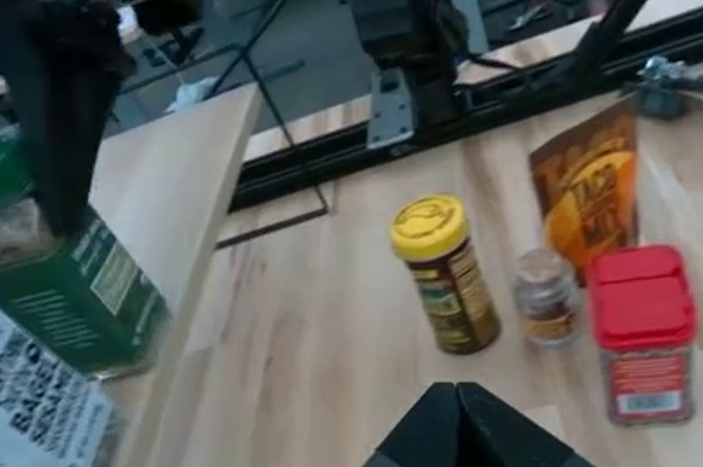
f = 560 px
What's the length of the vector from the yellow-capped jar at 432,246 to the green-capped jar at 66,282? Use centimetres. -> 18.4 centimetres
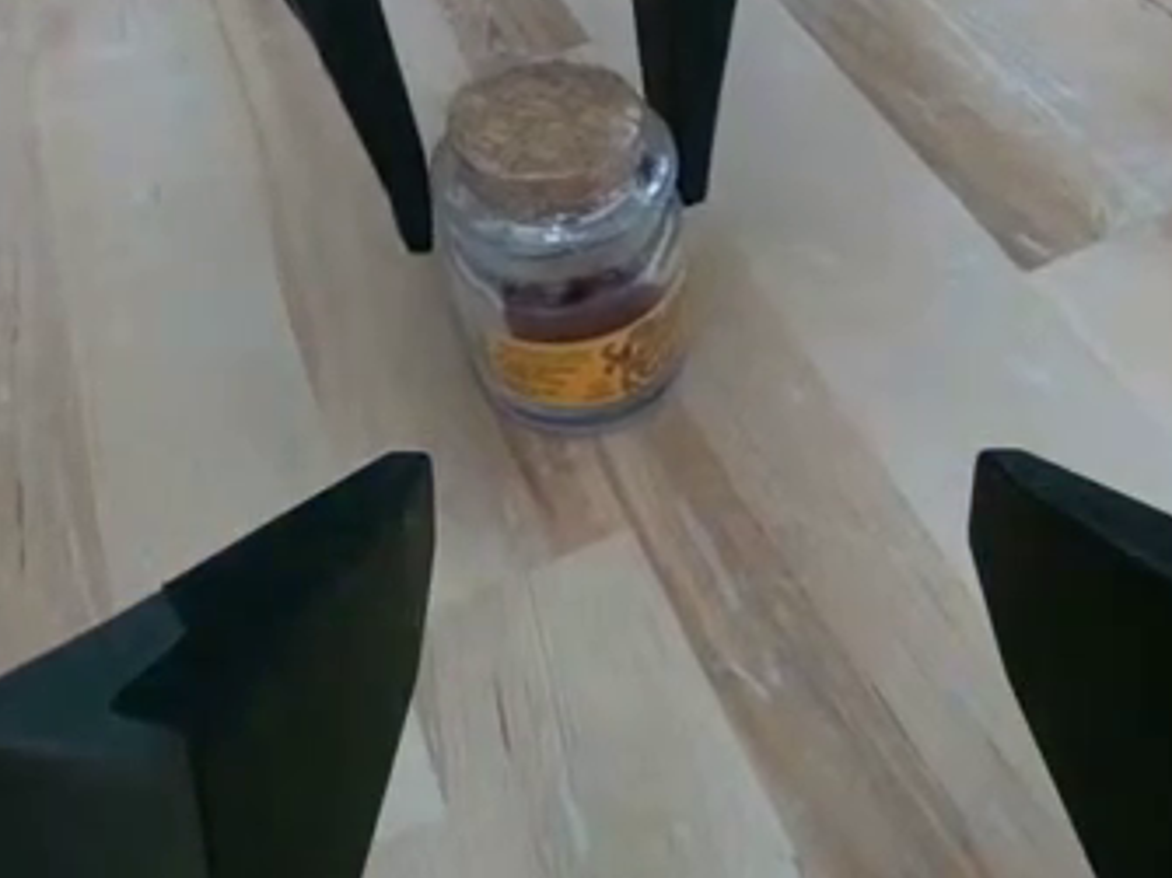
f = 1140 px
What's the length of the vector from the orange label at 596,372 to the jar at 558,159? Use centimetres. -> 4.1 centimetres
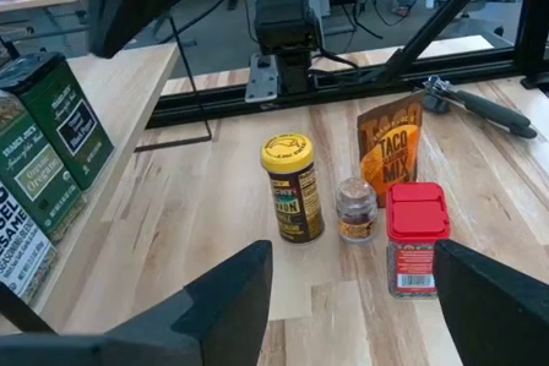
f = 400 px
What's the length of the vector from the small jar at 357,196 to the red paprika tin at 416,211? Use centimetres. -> 7.1 centimetres
